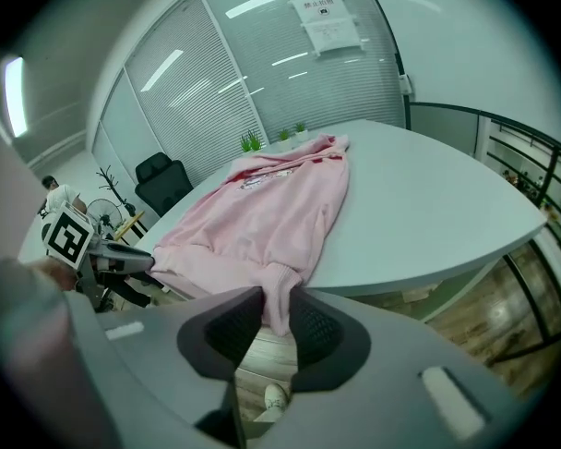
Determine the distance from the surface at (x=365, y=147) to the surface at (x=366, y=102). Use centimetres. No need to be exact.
82 centimetres.
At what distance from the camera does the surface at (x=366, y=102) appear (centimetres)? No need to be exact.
67 centimetres.
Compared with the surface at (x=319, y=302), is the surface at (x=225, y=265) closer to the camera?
No.
